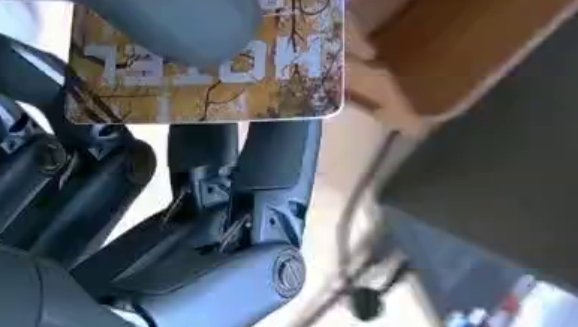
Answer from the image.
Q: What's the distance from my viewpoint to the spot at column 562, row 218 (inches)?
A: 13.8
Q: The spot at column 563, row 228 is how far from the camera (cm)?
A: 34.5
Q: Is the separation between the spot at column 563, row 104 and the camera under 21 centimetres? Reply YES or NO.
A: NO
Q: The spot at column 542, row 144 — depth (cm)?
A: 40.0
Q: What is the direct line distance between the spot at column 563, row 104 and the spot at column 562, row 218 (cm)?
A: 9.7
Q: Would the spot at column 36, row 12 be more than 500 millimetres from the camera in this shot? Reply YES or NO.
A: NO
